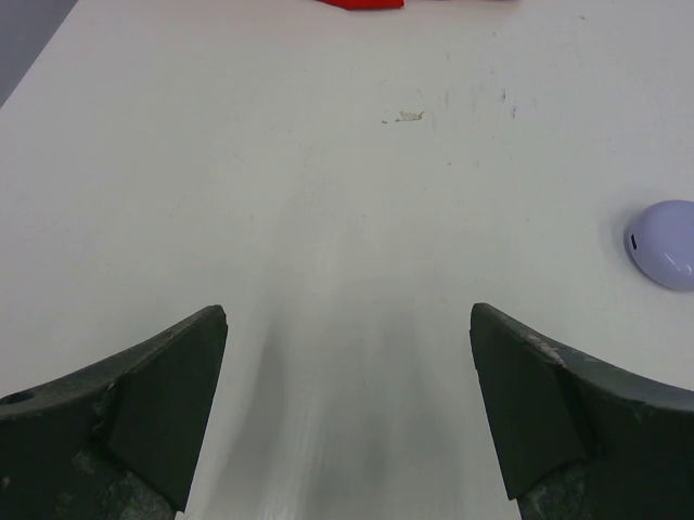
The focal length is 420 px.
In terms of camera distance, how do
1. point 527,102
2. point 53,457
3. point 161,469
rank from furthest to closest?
point 527,102 → point 161,469 → point 53,457

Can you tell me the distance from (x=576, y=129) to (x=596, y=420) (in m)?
0.241

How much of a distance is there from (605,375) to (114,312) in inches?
8.29

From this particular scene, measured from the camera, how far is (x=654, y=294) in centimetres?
21.0

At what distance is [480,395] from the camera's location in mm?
188

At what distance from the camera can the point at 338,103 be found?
0.906 feet

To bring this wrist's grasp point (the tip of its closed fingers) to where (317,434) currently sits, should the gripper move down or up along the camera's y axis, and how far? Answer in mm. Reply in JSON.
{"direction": "down", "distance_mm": 56}

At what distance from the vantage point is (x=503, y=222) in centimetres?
23.1

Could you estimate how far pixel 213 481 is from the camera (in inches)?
6.82

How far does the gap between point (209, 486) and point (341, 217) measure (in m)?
0.142

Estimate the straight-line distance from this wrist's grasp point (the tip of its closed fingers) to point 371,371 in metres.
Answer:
0.056

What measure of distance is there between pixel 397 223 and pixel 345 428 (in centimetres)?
10.8

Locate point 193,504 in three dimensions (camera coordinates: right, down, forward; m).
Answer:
(-0.065, 0.099, 0.169)

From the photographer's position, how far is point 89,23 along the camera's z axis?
0.322 metres

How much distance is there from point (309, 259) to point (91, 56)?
0.236 metres

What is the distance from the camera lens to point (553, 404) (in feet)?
0.286

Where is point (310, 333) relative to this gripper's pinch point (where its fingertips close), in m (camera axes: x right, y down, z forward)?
(-0.018, 0.016, 0.054)

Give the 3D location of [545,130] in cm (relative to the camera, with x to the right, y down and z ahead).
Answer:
(12.0, -8.1, 26.3)

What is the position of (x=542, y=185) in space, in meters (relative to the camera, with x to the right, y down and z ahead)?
(0.109, -0.042, 0.242)

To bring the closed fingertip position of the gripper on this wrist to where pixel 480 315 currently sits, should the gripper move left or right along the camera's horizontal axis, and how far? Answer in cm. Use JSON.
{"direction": "right", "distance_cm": 4.3}

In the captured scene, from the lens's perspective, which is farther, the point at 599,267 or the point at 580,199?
the point at 580,199

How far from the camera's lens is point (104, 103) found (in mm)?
280

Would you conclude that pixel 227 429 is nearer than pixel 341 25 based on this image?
Yes

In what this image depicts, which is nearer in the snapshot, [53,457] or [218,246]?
[53,457]

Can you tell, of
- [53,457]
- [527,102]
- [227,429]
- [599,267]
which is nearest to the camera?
[53,457]

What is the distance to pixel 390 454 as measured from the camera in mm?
177

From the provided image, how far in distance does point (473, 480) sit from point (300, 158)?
0.623ft
